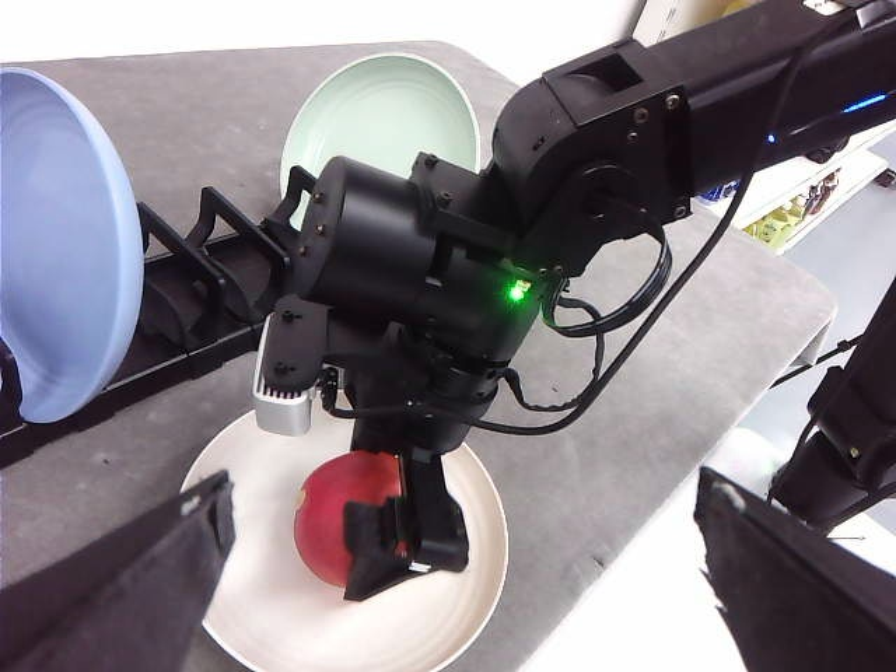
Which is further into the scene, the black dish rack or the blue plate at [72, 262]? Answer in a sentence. Between the blue plate at [72, 262] and the black dish rack, the one that lies farther from the camera is the black dish rack.
